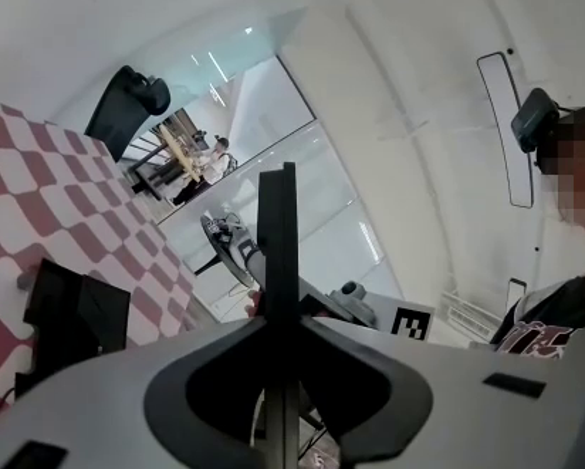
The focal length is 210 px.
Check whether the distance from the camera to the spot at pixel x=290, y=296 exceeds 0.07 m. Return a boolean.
true
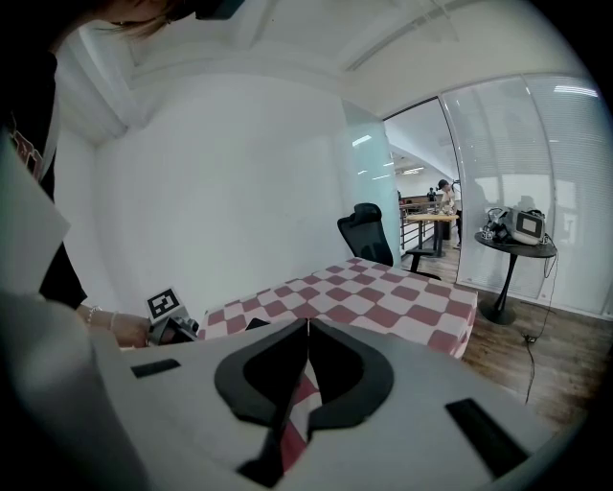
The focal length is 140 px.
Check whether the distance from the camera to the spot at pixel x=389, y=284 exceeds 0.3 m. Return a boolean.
true
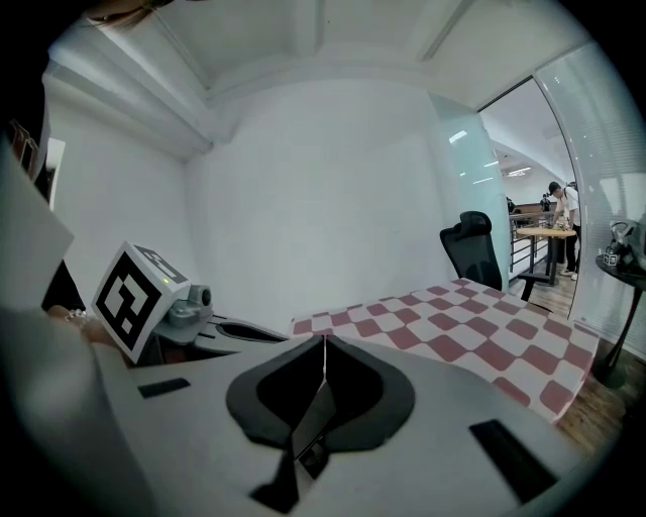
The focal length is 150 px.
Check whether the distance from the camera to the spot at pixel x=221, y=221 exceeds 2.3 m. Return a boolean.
false
